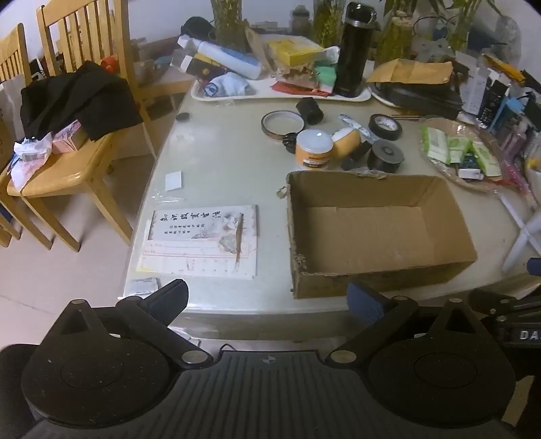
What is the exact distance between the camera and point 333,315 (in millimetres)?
284

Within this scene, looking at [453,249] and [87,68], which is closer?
[453,249]

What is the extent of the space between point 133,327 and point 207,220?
0.275 meters

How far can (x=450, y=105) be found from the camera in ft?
1.383

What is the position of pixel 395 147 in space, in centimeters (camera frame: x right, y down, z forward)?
(21.4, -13.2, 37.2)

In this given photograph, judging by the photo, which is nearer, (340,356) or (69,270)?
(340,356)

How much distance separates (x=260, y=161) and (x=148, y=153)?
88.2cm

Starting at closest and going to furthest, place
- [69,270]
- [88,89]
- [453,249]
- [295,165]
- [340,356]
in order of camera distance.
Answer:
[340,356]
[453,249]
[295,165]
[88,89]
[69,270]

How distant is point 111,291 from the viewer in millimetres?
709

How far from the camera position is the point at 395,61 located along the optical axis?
17.14 inches

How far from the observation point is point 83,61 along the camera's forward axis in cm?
52.8

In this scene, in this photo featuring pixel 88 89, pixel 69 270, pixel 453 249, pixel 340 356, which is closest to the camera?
pixel 340 356

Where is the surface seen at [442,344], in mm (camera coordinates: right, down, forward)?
(53, 36, 56)

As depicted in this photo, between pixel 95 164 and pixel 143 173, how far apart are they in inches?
22.21

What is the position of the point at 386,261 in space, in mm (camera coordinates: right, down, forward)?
(156, 48, 303)

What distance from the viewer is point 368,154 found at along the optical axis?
0.411m

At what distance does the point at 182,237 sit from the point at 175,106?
0.745 meters

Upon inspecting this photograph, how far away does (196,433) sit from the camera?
0.035 meters

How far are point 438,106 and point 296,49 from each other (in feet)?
1.140

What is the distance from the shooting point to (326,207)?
34.5cm

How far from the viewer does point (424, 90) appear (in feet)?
1.394

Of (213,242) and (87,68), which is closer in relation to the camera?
(213,242)

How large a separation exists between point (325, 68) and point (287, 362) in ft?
1.945
